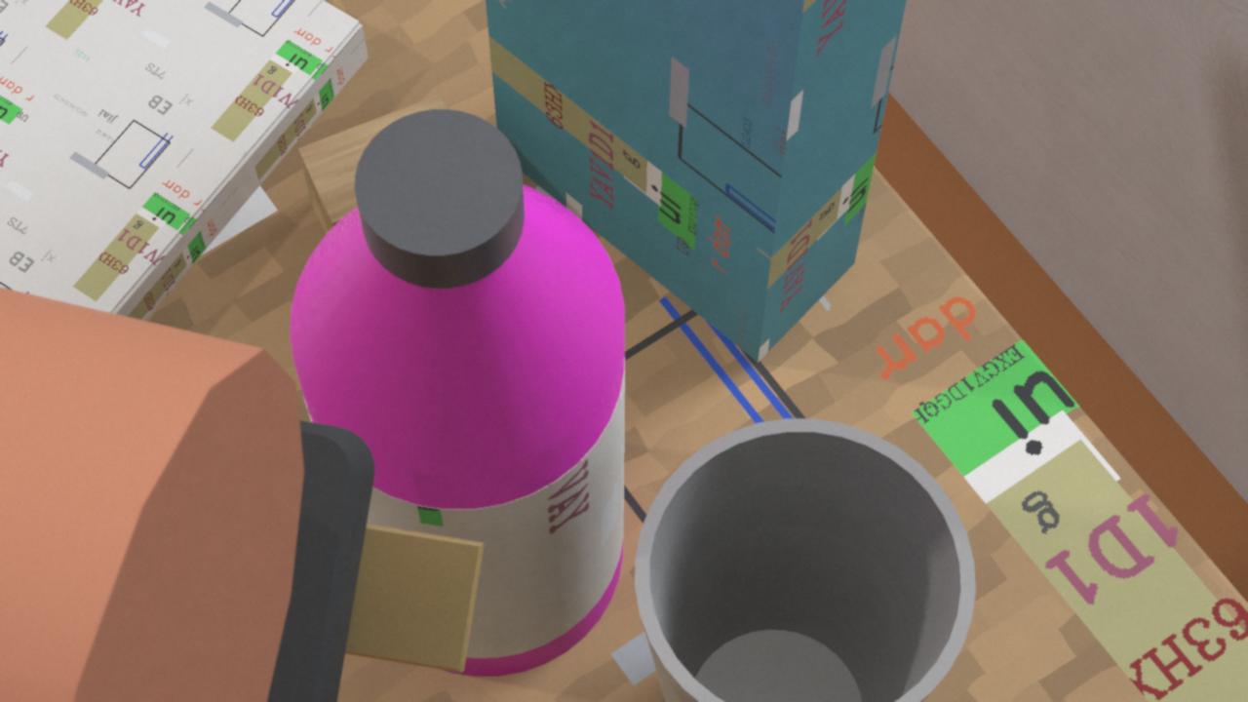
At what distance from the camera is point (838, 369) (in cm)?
61.1

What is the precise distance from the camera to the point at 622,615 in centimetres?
58.2

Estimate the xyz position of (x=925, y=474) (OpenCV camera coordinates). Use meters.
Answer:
(0.062, 0.025, 0.489)

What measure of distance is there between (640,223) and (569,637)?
0.107 meters

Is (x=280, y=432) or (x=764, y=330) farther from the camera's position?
(x=764, y=330)

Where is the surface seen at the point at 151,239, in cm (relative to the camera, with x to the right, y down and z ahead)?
(-12.1, -2.9, 60.7)

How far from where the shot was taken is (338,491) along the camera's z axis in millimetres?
369

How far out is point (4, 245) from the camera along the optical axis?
60.6 centimetres

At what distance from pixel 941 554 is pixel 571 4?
5.94 inches

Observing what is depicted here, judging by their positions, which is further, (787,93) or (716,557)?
(716,557)

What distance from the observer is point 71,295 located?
600 millimetres

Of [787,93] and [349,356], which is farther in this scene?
[787,93]

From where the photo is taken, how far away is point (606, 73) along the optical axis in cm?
55.0

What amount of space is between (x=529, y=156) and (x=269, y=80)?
0.238ft

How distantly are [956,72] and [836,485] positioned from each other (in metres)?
0.880

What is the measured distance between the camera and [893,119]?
1444mm

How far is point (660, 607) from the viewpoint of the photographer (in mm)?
502
